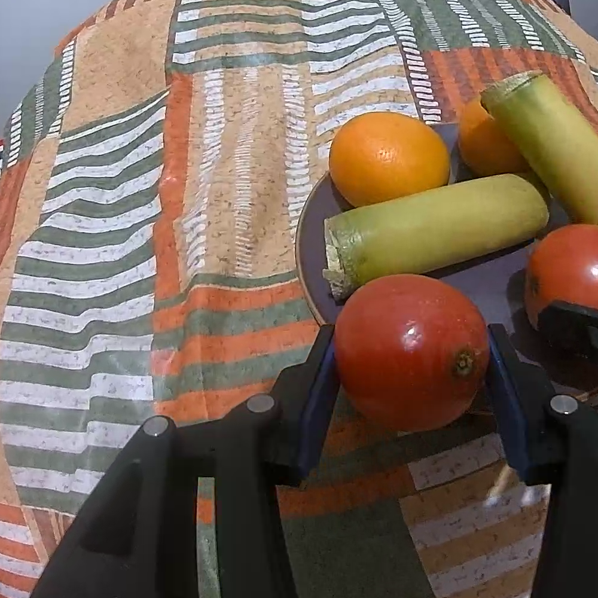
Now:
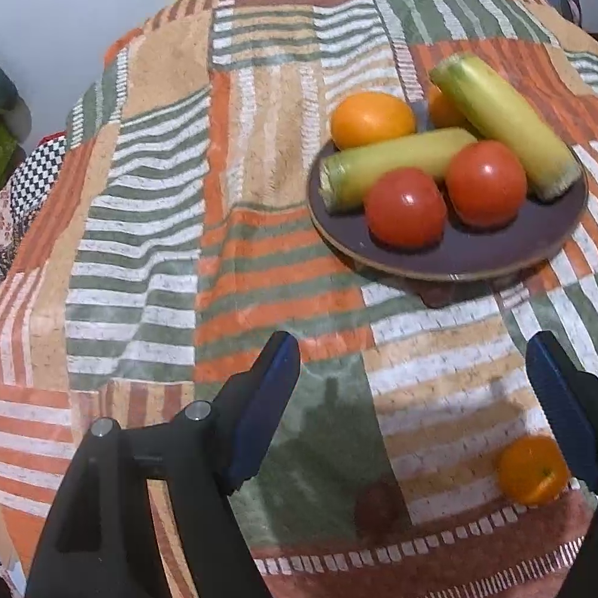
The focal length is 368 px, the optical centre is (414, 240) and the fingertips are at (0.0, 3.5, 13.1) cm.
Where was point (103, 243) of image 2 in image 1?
[32, 312]
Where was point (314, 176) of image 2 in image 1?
[310, 235]
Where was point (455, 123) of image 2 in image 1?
[506, 166]
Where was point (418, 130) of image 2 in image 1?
[452, 173]
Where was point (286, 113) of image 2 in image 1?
[263, 132]
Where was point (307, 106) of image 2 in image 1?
[291, 125]
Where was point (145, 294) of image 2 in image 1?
[87, 393]
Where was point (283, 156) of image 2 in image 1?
[260, 198]
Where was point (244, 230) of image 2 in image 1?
[211, 319]
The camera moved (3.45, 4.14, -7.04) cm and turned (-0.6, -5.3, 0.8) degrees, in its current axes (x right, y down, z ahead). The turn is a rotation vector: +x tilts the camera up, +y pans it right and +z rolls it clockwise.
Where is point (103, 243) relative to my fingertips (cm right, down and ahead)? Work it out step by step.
Same point in image 1: (32, 312)
Lens distortion: too large to triangulate
Depth by eye ≈ 21.2 cm
Right of the camera ≈ -24.5 cm
Down from the camera ≈ 0.2 cm
Offset = (right, down, depth) − fingertips = (-24.5, 0.2, 21.2) − (0.0, 3.5, 13.1) = (-24.5, -3.3, 8.1) cm
Is that point where the fingertips would close? no
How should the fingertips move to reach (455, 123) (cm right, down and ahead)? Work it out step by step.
Same point in image 1: (506, 166)
Lens distortion: small
Without the rotation = (506, 166) rotated by (0.6, 5.3, -0.8) degrees = (542, 158)
Parallax in x = 542 − 455 = 87 px
Pixels from centre = 542 − 414 = 128 px
Depth = (focal length × move right − pixels from centre × move ahead) ÷ parallax = (368 × 3.45 − 128 × (-7.04)) ÷ 87 = (1269.6 − (-901.12)) ÷ 87 = 2170.72 ÷ 87 = 25.0 cm
Right of the camera ≈ 2.9 cm
Down from the camera ≈ -8.3 cm
Offset = (right, down, depth) − fingertips = (2.9, -8.3, 25.0) − (0.0, 3.5, 13.1) = (2.9, -11.8, 11.9) cm
Is that point where the fingertips would close? no
